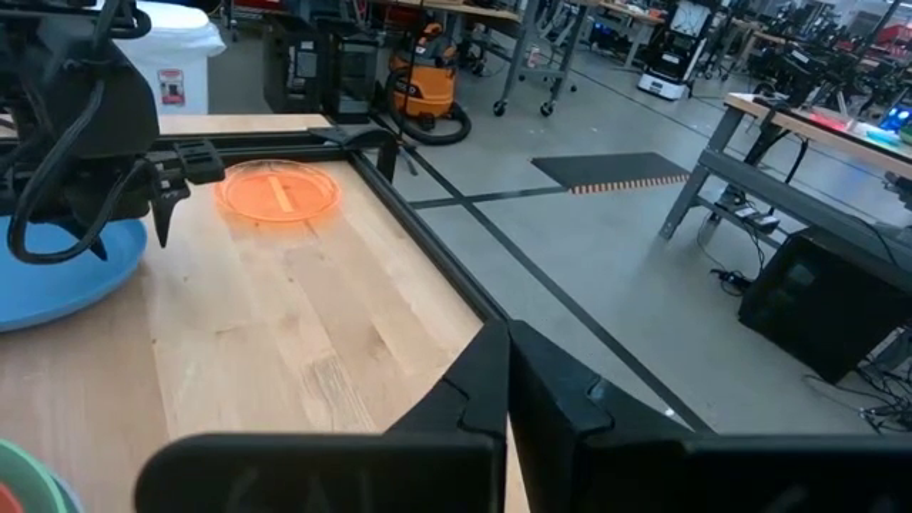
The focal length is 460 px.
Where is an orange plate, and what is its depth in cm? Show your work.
Location: (277, 191)
Endpoints: (215, 190), (338, 190)
Span in the image = 338 - 215 = 123 px
True span ≈ 14.7 cm
Depth = focal length × true span / span in the image = 460 × 14.7 / 123 = 55.0 cm
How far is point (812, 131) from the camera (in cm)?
180.0
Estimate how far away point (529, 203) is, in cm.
238.1
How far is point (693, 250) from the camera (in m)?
2.351
